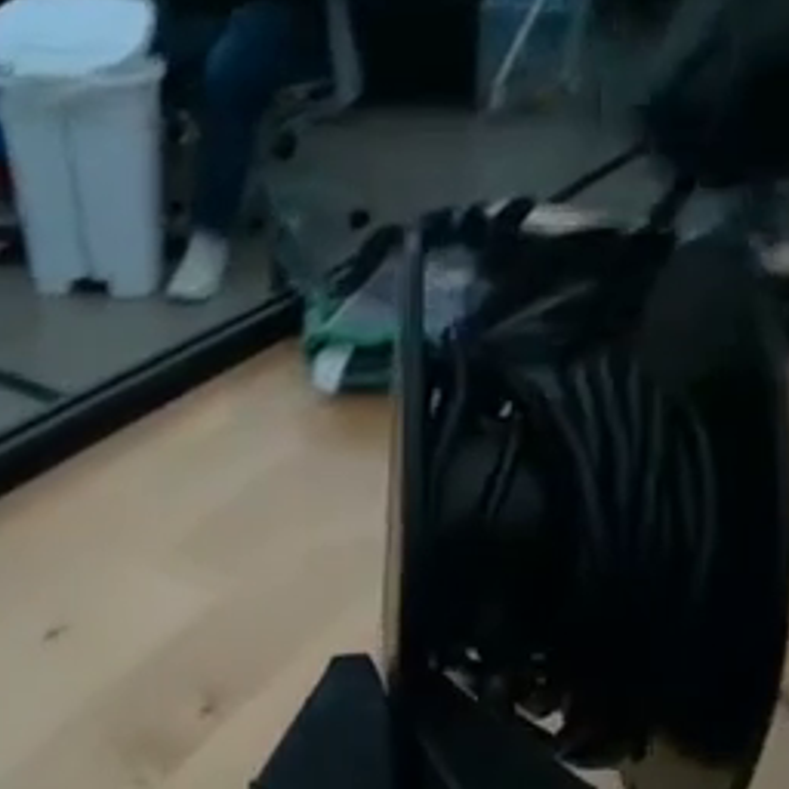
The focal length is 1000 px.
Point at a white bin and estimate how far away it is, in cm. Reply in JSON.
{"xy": [69, 38], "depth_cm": 244.8}
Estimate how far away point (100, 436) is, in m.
0.48
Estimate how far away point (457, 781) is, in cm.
7.9
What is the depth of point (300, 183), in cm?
339.7
